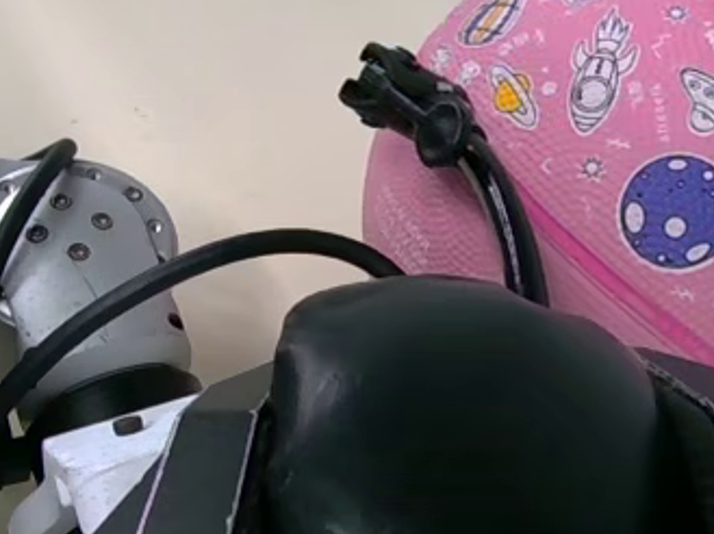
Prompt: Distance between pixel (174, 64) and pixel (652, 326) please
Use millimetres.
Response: Somewhere around 365 millimetres.

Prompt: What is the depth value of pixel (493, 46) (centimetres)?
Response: 22.8 centimetres from the camera.

